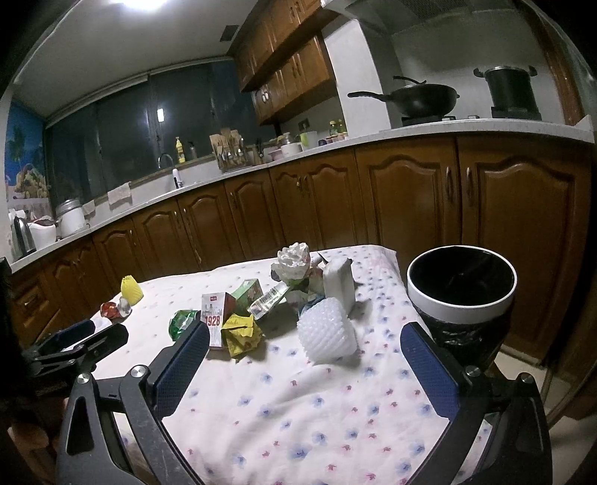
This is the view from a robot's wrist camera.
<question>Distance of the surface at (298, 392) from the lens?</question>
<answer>8.7 inches</answer>
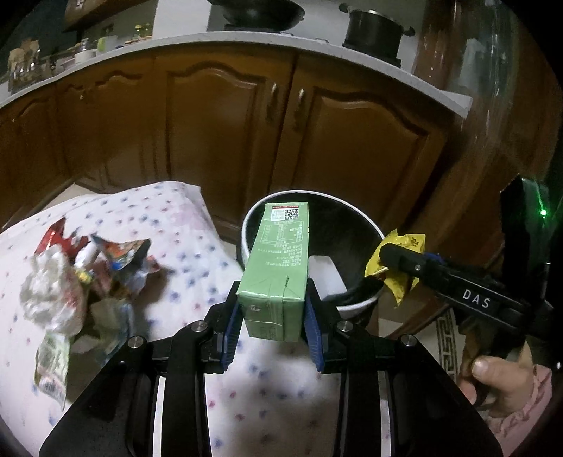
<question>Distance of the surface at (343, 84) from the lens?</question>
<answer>16.6 inches</answer>
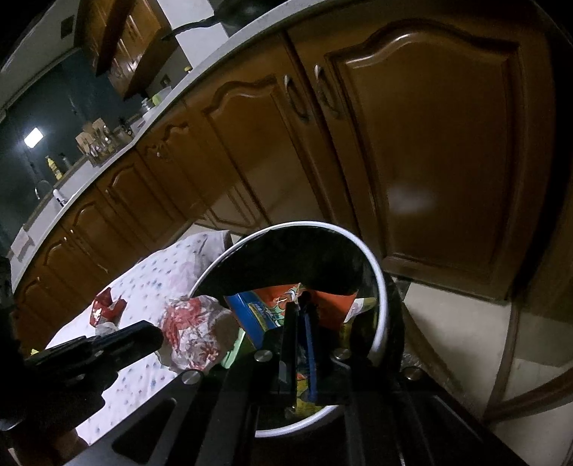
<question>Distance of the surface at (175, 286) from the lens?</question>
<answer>11.8 inches</answer>
